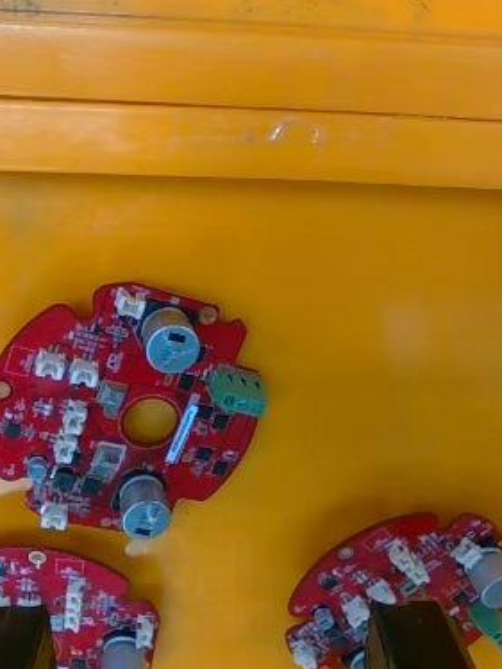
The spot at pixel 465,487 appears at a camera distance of 272 mm.
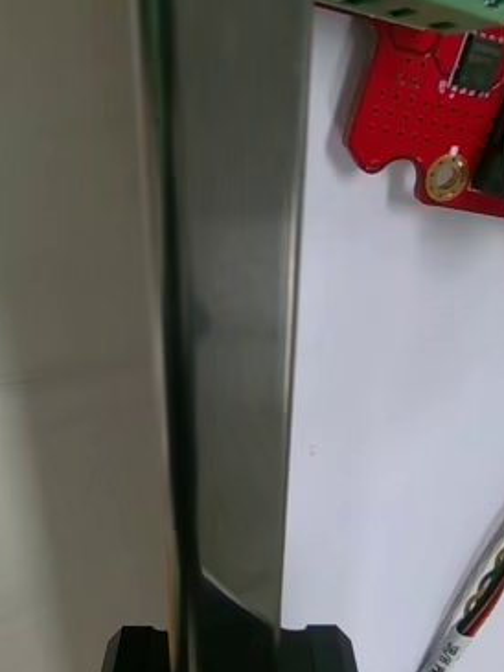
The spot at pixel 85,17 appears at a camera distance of 90 mm.
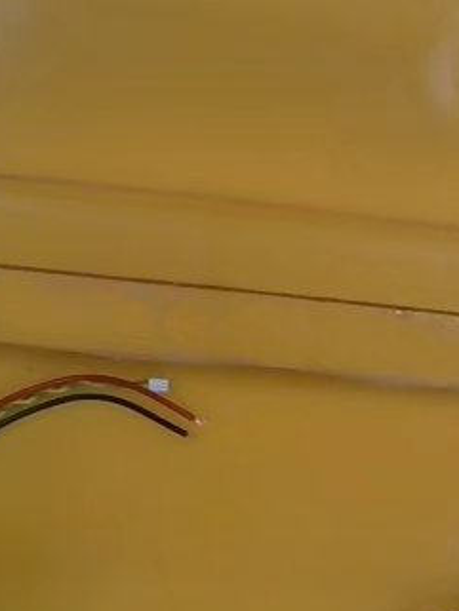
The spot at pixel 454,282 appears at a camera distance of 160 mm.
